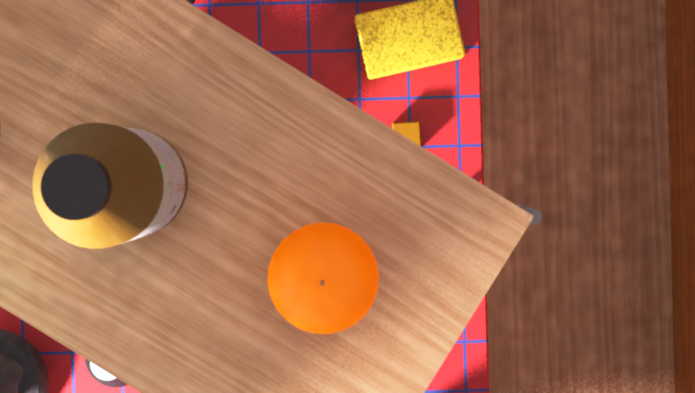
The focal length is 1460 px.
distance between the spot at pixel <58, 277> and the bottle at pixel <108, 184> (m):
0.200
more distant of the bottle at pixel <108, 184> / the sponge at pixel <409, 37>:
sponge
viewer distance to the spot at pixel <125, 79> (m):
0.843
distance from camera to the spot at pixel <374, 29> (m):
1.410
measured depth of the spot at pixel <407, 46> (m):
1.411
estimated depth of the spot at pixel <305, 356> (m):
0.847
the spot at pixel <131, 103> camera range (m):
0.844
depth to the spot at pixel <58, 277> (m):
0.846
